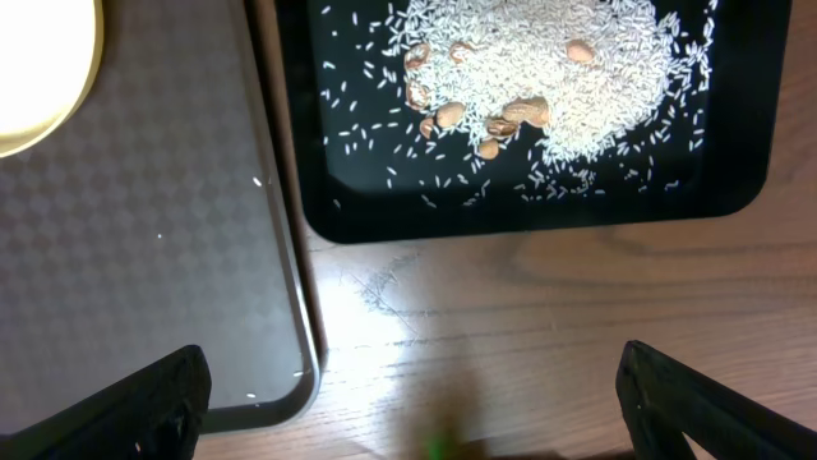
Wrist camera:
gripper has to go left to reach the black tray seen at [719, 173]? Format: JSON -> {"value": false}
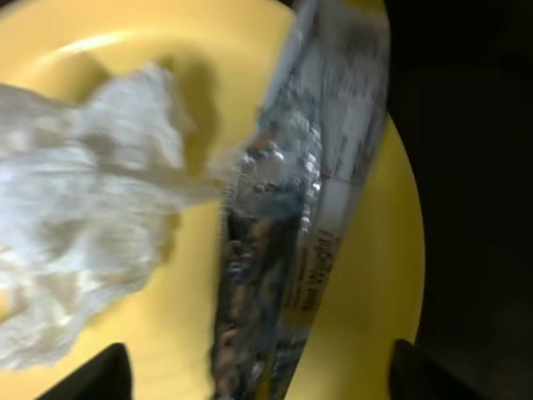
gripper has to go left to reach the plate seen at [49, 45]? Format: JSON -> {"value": true}
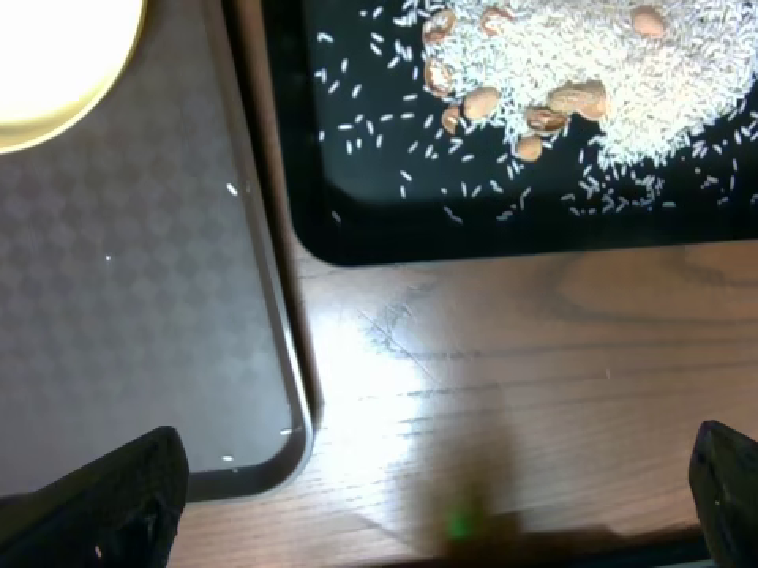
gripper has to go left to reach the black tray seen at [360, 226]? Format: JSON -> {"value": true}
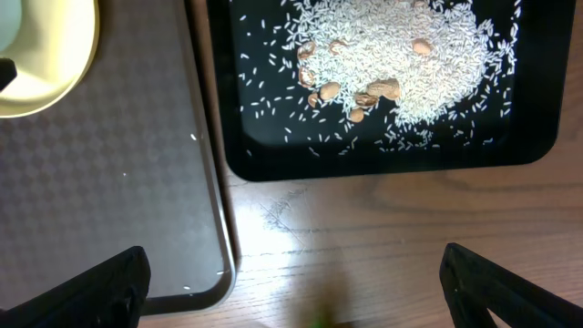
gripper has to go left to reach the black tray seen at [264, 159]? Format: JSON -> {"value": true}
